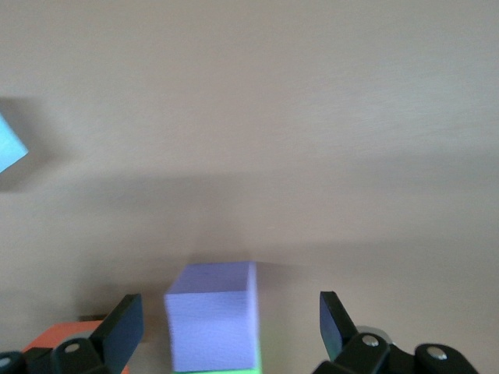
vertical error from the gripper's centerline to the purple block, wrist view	down 2 centimetres
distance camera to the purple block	21 centimetres
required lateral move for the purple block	left
